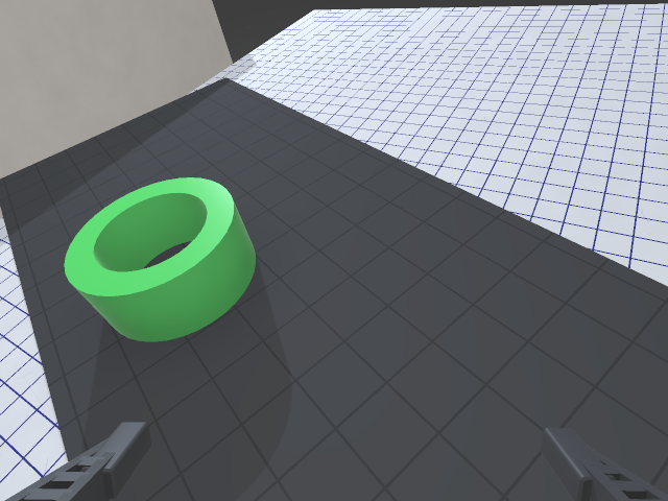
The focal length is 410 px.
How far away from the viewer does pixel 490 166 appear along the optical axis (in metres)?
0.336

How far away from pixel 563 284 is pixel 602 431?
0.086 meters

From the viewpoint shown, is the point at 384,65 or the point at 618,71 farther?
the point at 384,65

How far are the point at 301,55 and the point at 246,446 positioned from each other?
53.9cm

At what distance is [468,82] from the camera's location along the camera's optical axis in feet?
1.460

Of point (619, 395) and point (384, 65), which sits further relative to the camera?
point (384, 65)

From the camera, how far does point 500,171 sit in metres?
0.329

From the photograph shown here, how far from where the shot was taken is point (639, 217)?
271 millimetres

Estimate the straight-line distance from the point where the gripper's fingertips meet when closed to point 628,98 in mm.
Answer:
421

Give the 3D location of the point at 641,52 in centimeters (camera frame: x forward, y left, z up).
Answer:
(42.8, -32.3, 20.8)

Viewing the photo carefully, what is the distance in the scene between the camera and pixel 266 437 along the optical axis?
0.208 meters

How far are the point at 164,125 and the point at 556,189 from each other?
1.415 ft

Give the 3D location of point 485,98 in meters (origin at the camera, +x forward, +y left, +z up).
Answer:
(0.415, -0.155, 0.155)

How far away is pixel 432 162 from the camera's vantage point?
35.4 cm

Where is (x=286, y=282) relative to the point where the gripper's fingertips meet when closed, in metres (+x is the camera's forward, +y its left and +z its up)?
(0.176, 0.035, 0.026)

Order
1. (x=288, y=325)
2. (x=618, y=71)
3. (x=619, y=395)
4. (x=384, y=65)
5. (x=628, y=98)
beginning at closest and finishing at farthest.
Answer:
(x=619, y=395), (x=288, y=325), (x=628, y=98), (x=618, y=71), (x=384, y=65)

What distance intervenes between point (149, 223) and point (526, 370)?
10.65 inches

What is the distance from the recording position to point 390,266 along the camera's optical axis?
0.275 meters

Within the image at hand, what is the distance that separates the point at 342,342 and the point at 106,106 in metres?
0.706

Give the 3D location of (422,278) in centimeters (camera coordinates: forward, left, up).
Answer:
(26.4, -5.7, -1.8)

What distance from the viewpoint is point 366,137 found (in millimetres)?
401

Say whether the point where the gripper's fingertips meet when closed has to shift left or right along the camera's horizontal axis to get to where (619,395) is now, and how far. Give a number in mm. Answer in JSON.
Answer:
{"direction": "right", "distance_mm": 134}

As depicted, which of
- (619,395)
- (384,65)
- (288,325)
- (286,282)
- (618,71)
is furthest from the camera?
(384,65)

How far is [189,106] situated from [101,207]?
198mm

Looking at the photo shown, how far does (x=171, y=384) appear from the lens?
24.0 centimetres
